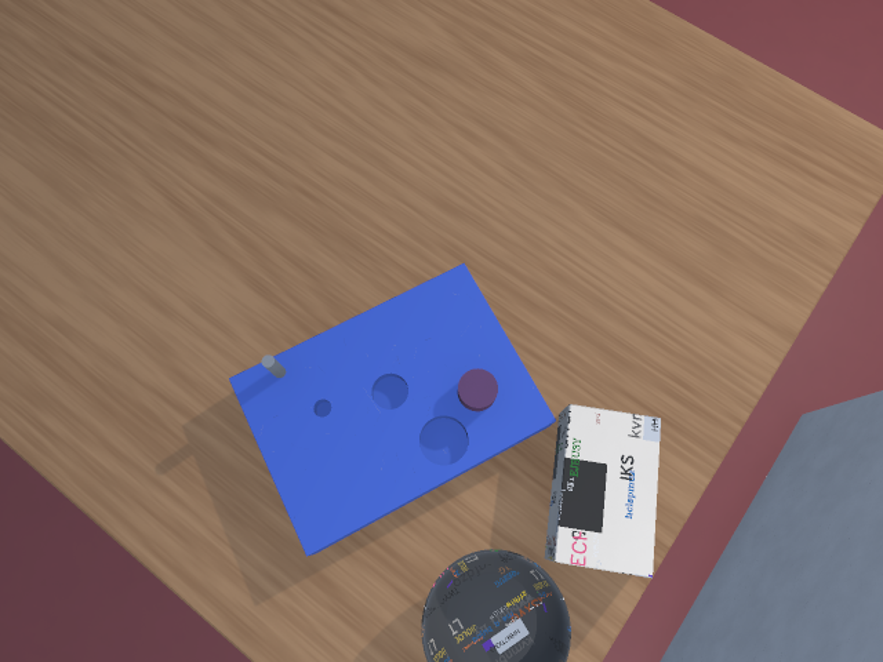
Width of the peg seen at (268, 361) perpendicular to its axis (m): 0.010 m
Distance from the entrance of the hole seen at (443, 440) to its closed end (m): 0.011 m
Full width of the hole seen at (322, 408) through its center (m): 0.014 m
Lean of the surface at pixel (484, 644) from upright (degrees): 90 deg
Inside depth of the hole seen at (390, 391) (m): 0.011 m
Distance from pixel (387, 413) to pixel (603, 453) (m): 0.167 m
